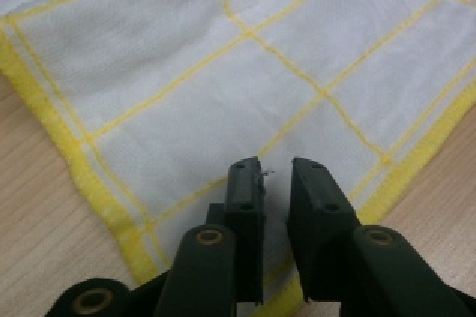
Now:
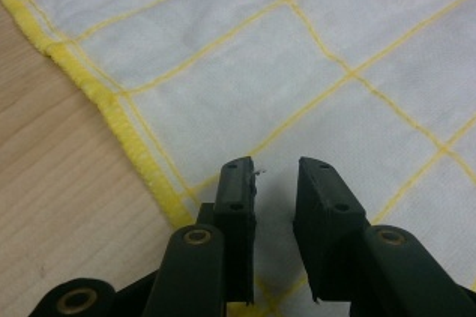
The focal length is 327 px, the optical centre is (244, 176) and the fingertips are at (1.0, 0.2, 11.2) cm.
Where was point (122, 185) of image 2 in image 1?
[66, 176]
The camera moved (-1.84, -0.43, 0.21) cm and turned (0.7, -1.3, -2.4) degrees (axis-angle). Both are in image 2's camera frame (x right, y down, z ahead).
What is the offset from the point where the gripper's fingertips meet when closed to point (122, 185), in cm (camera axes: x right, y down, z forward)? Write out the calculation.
Match in image 1: (66, 176)
Lens distortion: small
Without the rotation = (66, 176) rotated by (-0.7, 1.3, 2.4) degrees = (76, 173)
Parallax in x = 76 - 122 = -46 px
Pixels from centre = 76 - 244 = -168 px
Depth = (focal length · move right - pixels from centre · move ahead) / parallax = (327 · (-1.84) - (-168) · 0.21) / (-46) = (-601.68 - (-35.28)) / (-46) = -566.4 / (-46) = 12.3 cm
Right of the camera = (x - centre x) · depth / focal length = (122 - 244) · 12.3 / 327 = -4.6 cm
Down from the camera = (y - centre y) · depth / focal length = (185 - 176) · 12.3 / 327 = 0.3 cm
Offset = (right, down, depth) - fingertips = (-4.6, 0.3, 12.3) - (1.0, 0.2, 11.2) = (-5.6, 0.1, 1.1) cm
Between the fingers? no
